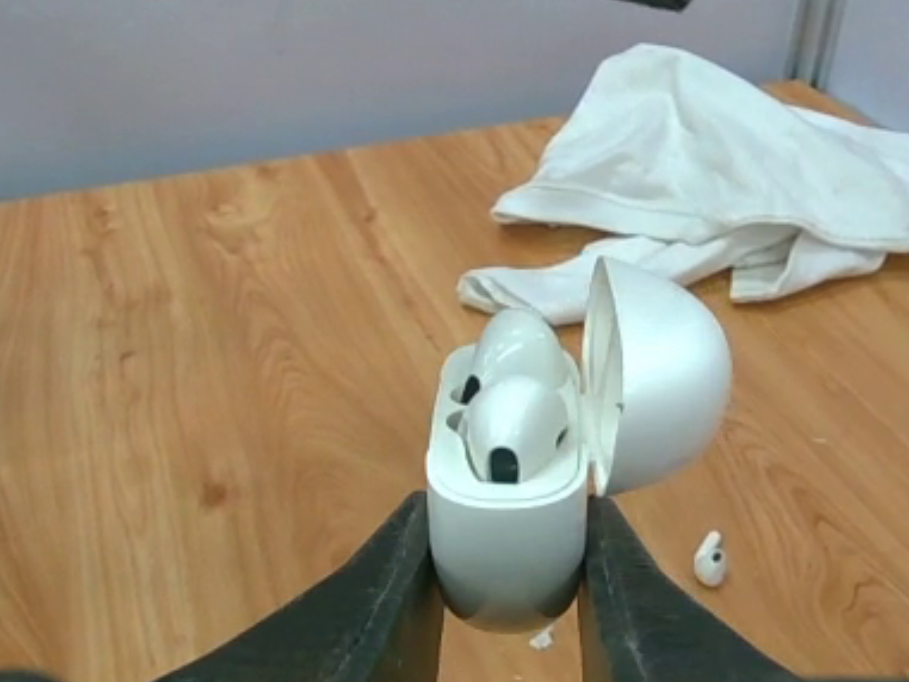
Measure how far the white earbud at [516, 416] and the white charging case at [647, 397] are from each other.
Approximately 1.7 centimetres.
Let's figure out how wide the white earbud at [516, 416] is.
That'd be about 1.3 centimetres.
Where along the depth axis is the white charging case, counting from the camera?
About 10.8 centimetres.
